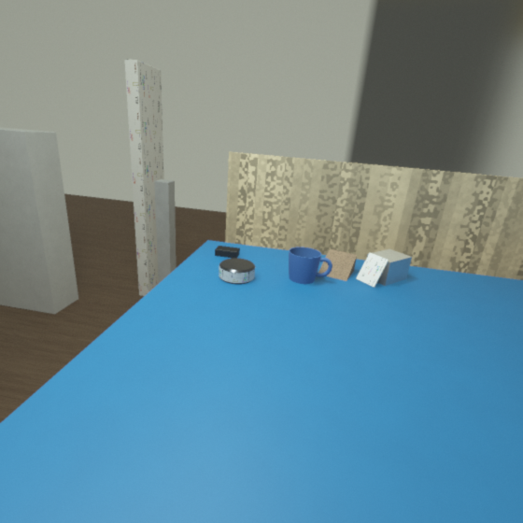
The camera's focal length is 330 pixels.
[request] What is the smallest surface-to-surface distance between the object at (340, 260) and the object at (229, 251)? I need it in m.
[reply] 0.224 m.
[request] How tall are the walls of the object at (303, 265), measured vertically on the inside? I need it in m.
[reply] 0.066 m.
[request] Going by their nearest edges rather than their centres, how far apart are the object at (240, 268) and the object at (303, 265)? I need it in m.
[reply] 0.082 m.
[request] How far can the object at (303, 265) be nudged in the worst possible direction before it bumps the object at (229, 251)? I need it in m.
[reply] 0.163 m.
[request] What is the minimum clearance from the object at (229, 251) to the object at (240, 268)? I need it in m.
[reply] 0.084 m.
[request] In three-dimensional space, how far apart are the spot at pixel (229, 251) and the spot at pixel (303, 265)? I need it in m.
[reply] 0.236 m.
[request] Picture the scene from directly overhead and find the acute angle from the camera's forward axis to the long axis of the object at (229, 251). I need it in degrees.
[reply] 83 deg.
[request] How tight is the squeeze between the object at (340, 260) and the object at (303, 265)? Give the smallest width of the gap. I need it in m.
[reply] 0.028 m.
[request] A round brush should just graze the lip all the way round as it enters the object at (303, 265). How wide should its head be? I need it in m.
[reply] 0.074 m.
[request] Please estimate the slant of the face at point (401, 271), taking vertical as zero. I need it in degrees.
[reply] 0 deg.
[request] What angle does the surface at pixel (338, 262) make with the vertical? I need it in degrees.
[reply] 60 deg.
